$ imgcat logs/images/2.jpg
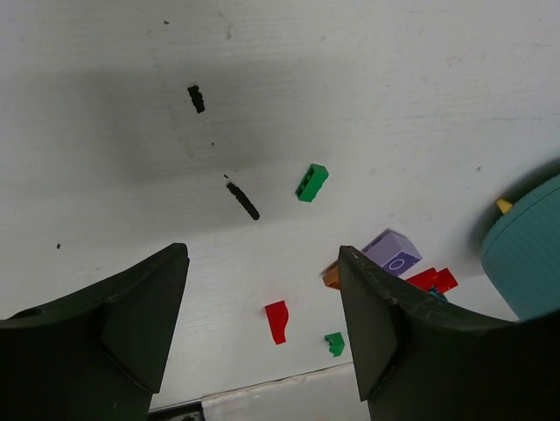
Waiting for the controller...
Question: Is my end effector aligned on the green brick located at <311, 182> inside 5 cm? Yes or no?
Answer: yes

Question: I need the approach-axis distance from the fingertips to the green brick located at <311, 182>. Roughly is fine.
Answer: 7 cm along the approach axis.

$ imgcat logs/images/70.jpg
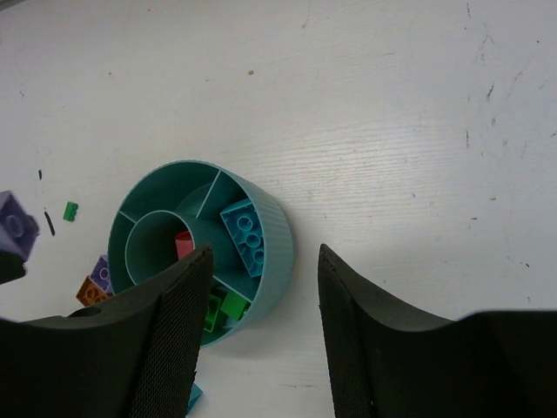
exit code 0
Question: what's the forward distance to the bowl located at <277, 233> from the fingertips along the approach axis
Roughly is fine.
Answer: About 8 cm.

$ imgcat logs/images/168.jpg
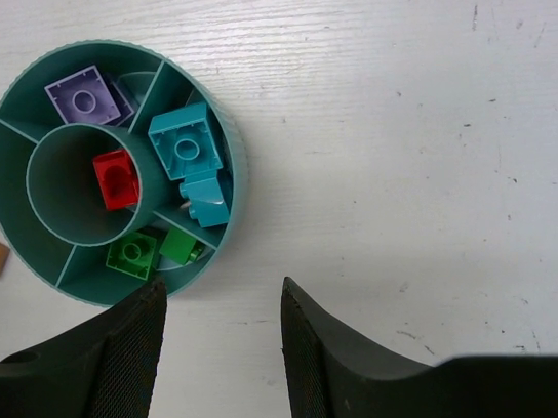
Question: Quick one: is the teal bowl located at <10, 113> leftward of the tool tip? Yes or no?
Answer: yes

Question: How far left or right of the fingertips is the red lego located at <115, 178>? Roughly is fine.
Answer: Maybe 6 cm to the left.

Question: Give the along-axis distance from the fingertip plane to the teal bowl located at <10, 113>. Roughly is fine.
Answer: 12 cm or so.

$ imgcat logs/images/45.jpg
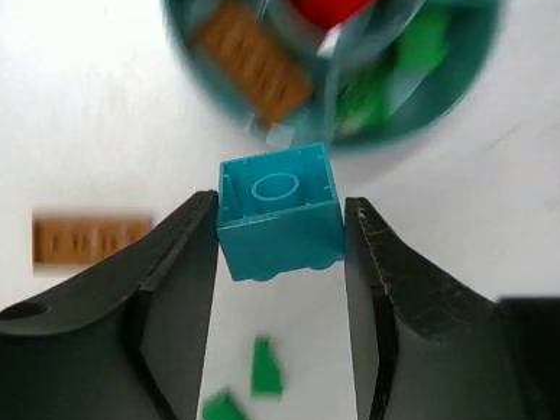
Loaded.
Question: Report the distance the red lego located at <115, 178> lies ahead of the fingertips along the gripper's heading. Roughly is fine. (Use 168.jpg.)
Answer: Looks like 9 cm.

